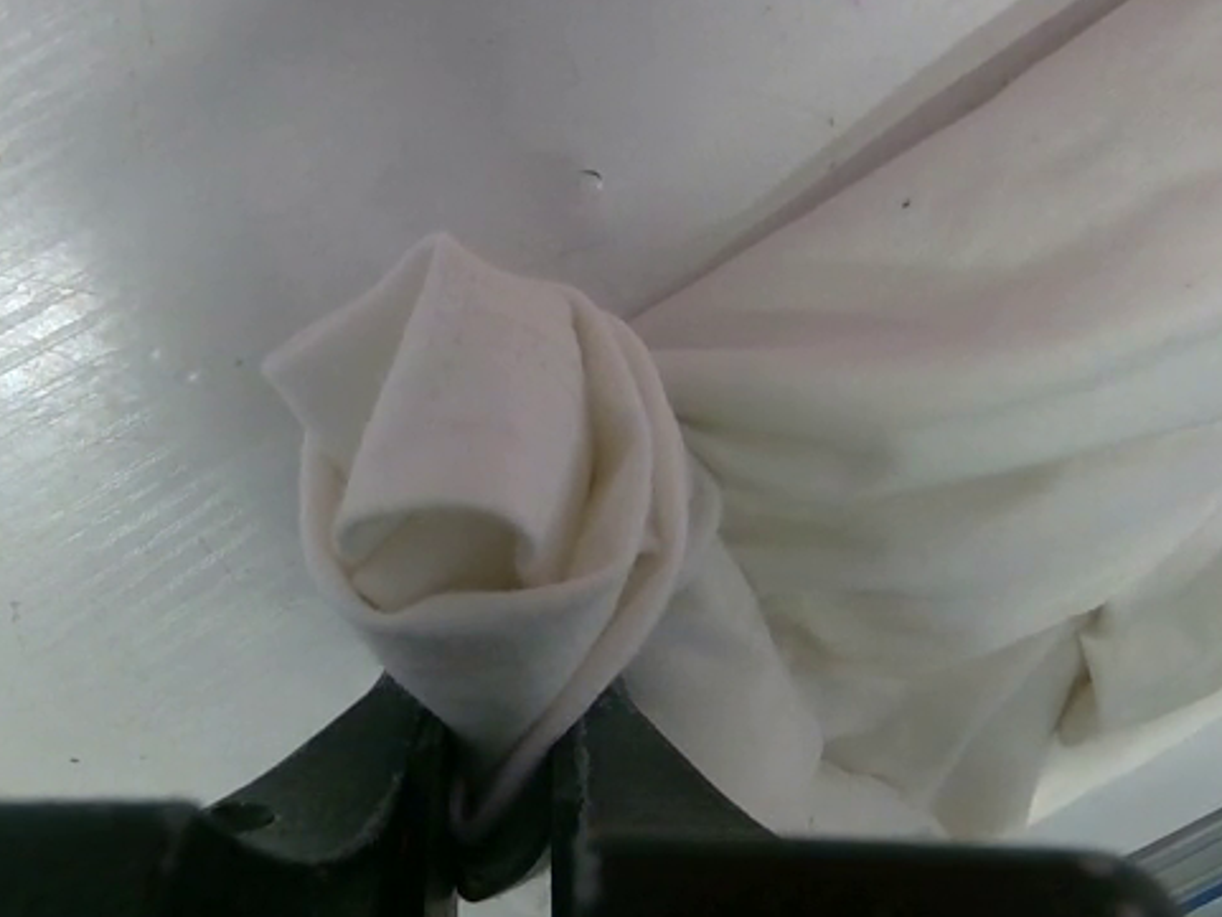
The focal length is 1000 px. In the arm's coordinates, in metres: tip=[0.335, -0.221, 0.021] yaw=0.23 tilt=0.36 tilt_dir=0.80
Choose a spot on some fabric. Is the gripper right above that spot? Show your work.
Fabric: pixel (992, 463)
Where the gripper would land: (501, 579)
Error right in the picture ≈ 0.071 m
Error up in the picture ≈ 0.021 m
Picture right, in the arm's axes = (cos(yaw), sin(yaw)) = (cos(0.23), sin(0.23)) = (0.974, 0.228)
Picture up, in the arm's axes = (-sin(yaw), cos(yaw)) = (-0.228, 0.974)
Move = error right · picture right + error up · picture up = 0.071 · (0.974, 0.228) + 0.021 · (-0.228, 0.974) = (0.064, 0.037) m
New position = tip + move = (0.335, -0.221) + (0.064, 0.037) = (0.399, -0.184) m
Distance to move = √(0.064² + 0.037²) = 0.074 m
Lined up (within 0.02 m)? 0.074 ≥ 0.02, so no
